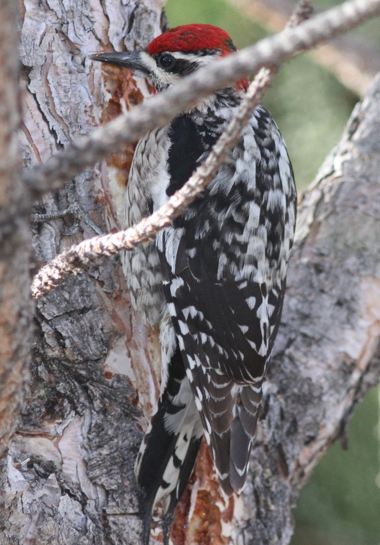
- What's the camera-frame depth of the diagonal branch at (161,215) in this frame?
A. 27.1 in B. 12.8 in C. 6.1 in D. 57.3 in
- B.
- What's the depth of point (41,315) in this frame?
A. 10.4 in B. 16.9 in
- B.
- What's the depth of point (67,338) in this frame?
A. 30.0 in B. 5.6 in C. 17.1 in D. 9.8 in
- C.
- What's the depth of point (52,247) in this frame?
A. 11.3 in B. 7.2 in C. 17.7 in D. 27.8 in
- C.
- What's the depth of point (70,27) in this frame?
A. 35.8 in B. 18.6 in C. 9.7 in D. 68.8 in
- B.
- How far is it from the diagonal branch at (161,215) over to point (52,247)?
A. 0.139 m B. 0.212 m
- A.
